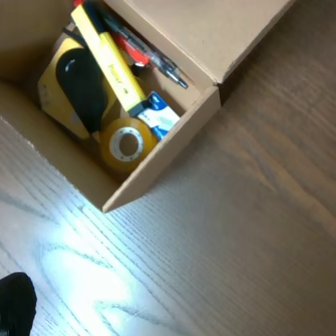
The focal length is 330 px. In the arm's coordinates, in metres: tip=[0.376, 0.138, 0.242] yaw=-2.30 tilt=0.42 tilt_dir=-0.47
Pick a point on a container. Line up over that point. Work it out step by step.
Container: pixel (169, 141)
Spot straight below the gripper: (213, 206)
Offset right in the picture ≈ -0.031 m
Offset up in the picture ≈ 0.060 m
Picture right, in the arm's axes = (cos(yaw), sin(yaw)) = (cos(-2.30), sin(-2.30)) = (-0.666, -0.746)
Picture up, in the arm's axes = (-sin(yaw), cos(yaw)) = (0.746, -0.666)
Move = offset right × picture right + offset up × picture up = -0.031 × (-0.666, -0.746) + 0.060 × (0.746, -0.666) = (0.065, -0.017) m
New position = tip + move = (0.376, 0.138) + (0.065, -0.017) = (0.441, 0.121) m
Length of the move = √(0.065² + (-0.017)²) = 0.067 m
Already lined up (within 0.02 m)? 0.067 ≥ 0.02, so no
